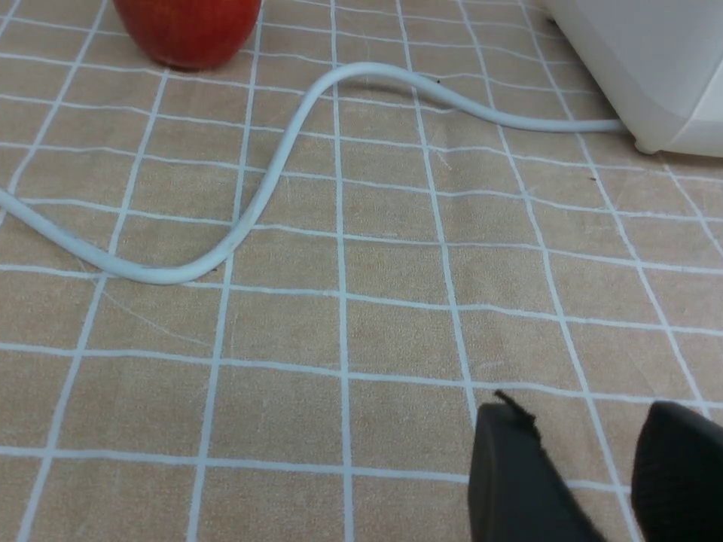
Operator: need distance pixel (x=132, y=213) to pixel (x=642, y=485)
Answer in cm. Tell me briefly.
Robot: From pixel (x=132, y=213) to pixel (x=642, y=485) it is 21 cm.
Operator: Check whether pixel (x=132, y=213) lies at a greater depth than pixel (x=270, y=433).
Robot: Yes
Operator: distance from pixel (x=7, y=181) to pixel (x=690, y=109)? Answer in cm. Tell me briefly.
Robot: Pixel (x=7, y=181) and pixel (x=690, y=109) are 32 cm apart.
